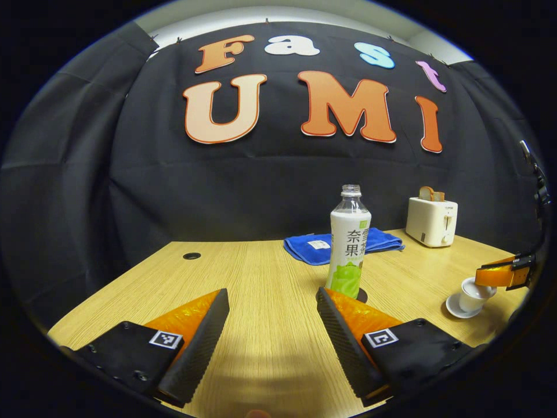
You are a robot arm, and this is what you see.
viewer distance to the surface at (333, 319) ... 4.0 in.
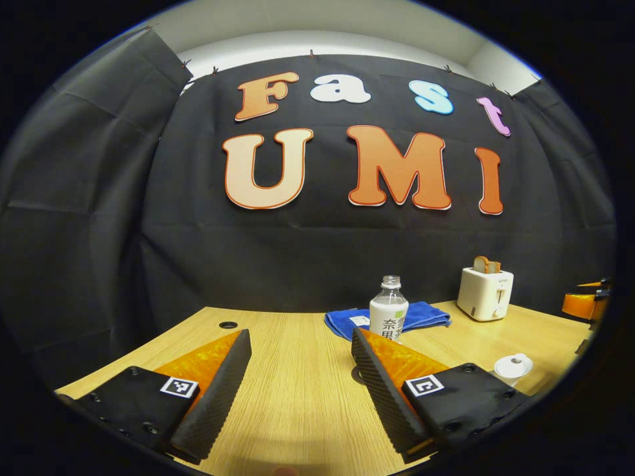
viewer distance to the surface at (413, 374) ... 2.9 in.
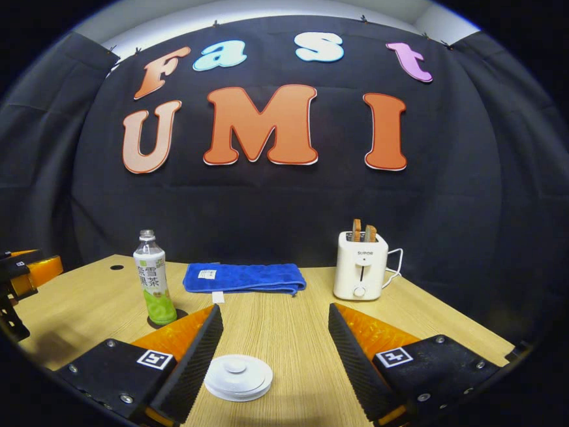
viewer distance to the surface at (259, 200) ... 28.8 in.
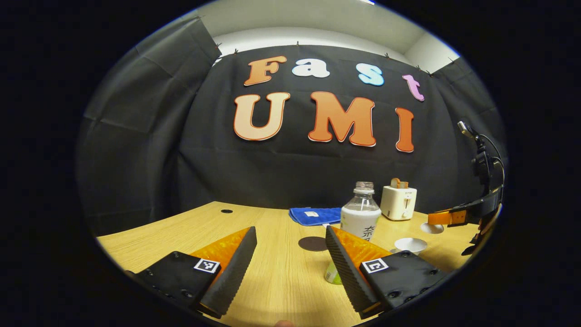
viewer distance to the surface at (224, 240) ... 4.0 in.
